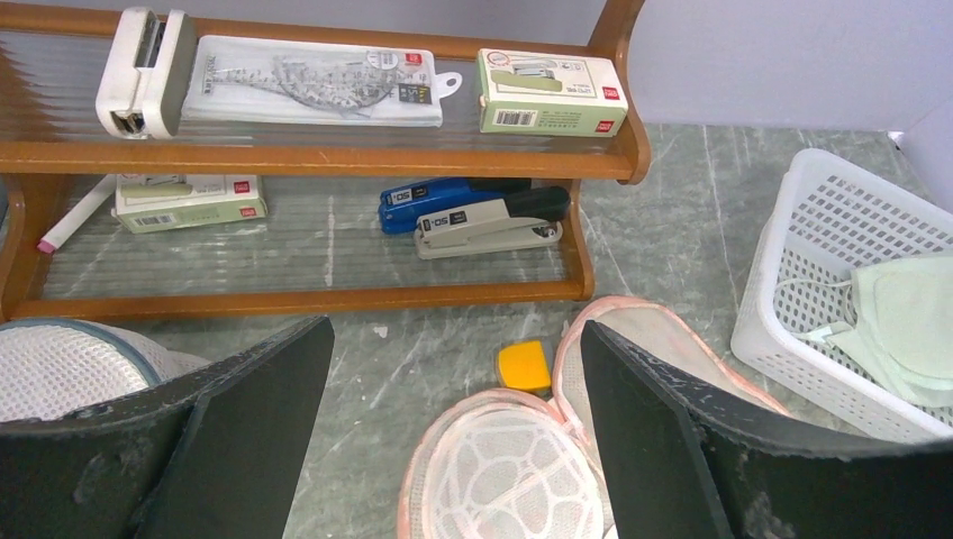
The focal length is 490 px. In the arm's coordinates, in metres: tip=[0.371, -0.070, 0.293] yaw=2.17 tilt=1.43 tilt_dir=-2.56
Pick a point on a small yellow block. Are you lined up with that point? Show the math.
Small yellow block: pixel (520, 364)
Where the gripper would land if lowered vertically: (407, 466)
Offset right in the picture ≈ 0.093 m
Offset up in the picture ≈ 0.092 m
Picture right, in the arm's axes = (cos(yaw), sin(yaw)) = (cos(2.17), sin(2.17)) = (-0.564, 0.826)
Picture up, in the arm's axes = (-sin(yaw), cos(yaw)) = (-0.826, -0.564)
Move = offset right × picture right + offset up × picture up = 0.093 × (-0.564, 0.826) + 0.092 × (-0.826, -0.564) = (-0.128, 0.025) m
New position = tip + move = (0.371, -0.070) + (-0.128, 0.025) = (0.243, -0.045) m
Length of the move = √((-0.128)² + 0.025²) = 0.130 m
Lined up (within 0.02 m)? 0.130 ≥ 0.02, so no
